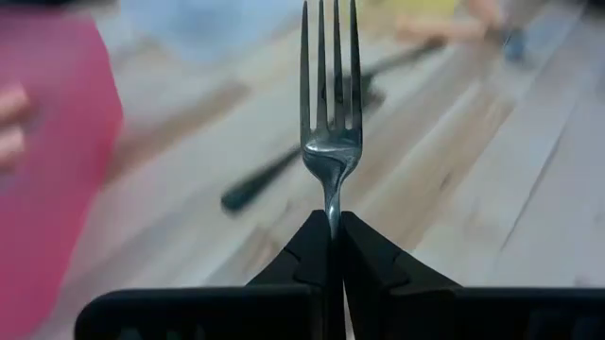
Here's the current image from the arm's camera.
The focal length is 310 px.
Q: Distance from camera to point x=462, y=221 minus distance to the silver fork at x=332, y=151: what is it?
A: 4.1 in
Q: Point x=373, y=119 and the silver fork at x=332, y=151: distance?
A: 6.6 in
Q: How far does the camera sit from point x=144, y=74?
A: 10.6 in
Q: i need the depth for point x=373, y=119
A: 10.3 in
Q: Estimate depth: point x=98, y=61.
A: 8.4 in
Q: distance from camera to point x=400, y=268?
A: 2.6 in
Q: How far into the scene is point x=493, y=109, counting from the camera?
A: 11.2 in
